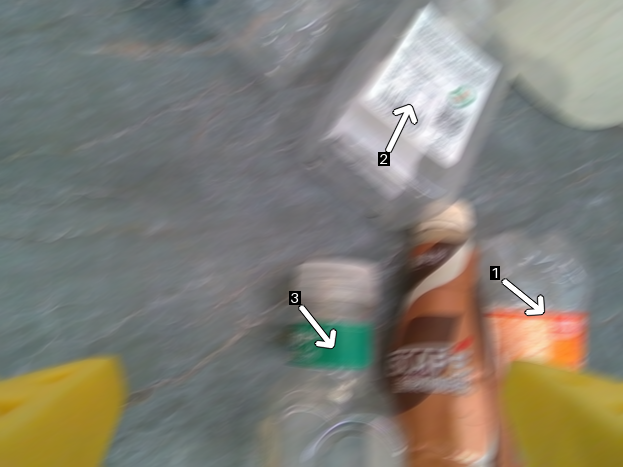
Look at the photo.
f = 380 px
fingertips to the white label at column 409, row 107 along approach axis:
14.5 cm.
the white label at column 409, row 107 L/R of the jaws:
Right.
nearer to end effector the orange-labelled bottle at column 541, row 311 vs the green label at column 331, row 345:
The green label.
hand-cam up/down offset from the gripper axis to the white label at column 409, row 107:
4.4 cm up.
